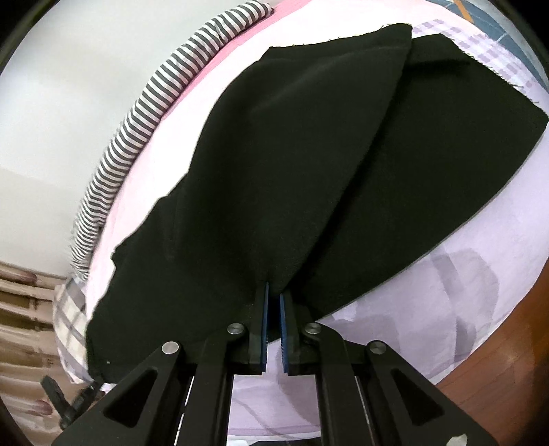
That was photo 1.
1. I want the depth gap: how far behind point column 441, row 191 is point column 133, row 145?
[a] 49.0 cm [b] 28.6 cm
b
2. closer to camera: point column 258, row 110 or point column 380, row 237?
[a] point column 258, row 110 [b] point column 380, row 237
b
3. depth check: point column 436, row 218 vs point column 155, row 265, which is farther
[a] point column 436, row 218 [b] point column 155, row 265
b
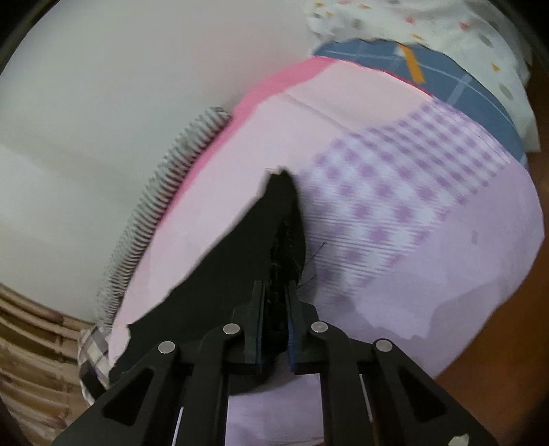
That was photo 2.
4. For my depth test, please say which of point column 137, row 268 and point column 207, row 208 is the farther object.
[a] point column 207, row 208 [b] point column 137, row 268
b
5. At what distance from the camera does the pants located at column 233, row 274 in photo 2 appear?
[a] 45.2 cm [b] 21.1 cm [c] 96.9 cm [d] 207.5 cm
b
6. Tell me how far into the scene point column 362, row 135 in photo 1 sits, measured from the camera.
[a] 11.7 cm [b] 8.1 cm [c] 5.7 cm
a
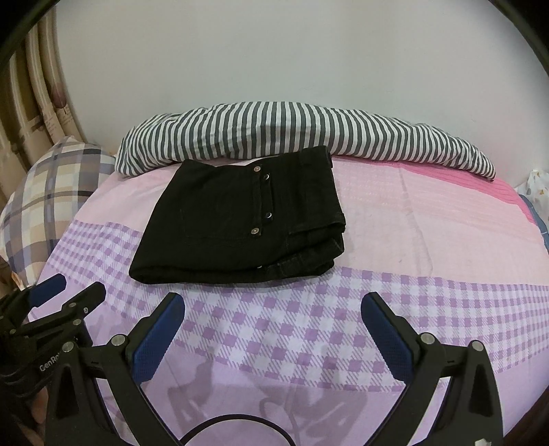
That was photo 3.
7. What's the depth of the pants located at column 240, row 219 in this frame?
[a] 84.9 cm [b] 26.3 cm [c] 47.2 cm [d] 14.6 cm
b
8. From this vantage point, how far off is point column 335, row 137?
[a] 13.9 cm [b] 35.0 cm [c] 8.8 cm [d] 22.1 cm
b
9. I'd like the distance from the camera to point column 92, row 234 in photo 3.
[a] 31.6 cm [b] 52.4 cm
a
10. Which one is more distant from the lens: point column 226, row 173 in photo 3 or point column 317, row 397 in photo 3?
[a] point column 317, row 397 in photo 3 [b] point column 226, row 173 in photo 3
b
